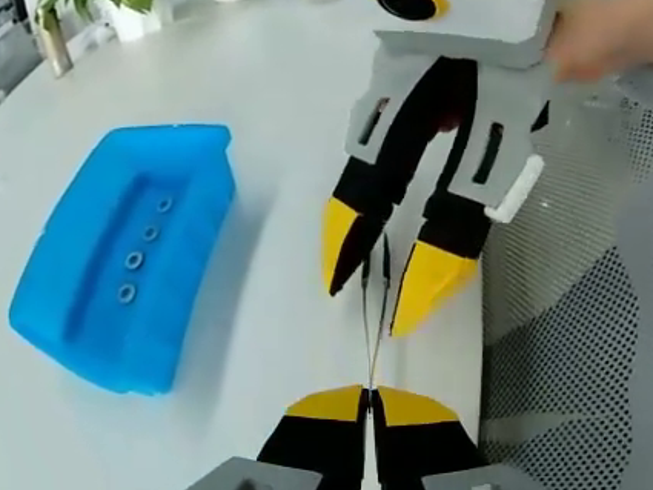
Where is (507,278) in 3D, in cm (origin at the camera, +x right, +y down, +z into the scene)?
(12.7, 2.5, 20.3)

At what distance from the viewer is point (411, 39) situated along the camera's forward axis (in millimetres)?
113

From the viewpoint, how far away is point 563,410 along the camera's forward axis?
0.128m

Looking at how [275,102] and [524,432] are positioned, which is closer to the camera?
[524,432]

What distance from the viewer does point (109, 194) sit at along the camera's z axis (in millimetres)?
221

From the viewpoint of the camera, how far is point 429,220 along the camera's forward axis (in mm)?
127

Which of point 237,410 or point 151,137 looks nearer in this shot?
point 237,410

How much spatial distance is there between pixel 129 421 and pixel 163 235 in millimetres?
132

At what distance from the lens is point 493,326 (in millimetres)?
199

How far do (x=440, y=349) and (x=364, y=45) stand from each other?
38.8cm

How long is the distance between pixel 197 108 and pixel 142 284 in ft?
0.669

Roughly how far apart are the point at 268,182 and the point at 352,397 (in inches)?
7.13

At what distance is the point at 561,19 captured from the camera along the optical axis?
0.292 feet

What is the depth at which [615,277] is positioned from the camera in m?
0.130

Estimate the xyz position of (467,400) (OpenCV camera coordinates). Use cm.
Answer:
(7.5, 8.8, 15.2)

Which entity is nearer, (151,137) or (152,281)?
(152,281)

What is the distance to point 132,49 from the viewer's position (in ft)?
1.481
